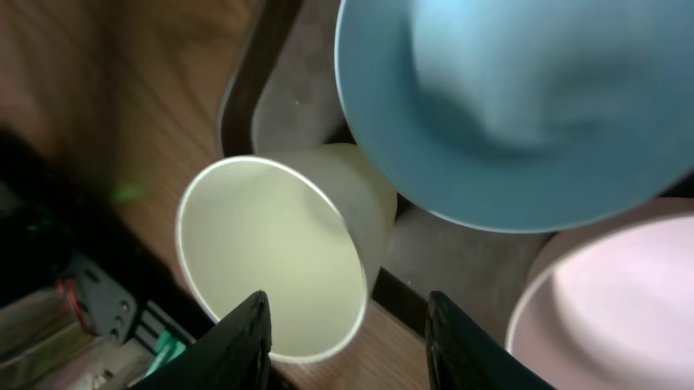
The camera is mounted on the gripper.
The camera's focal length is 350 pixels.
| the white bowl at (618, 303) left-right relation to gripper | Right. |
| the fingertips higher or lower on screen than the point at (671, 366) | Higher. |
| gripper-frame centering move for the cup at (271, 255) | 34 millimeters left, 25 millimeters down. |
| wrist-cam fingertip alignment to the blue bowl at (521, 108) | 75 millimeters right, 42 millimeters up. |
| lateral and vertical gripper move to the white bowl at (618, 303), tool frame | 126 millimeters right, 42 millimeters down. |
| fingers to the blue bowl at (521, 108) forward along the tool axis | 80 millimeters. |
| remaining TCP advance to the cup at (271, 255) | 68 millimeters. |
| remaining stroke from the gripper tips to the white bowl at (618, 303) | 54 millimeters. |
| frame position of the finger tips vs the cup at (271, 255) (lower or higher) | Lower. |
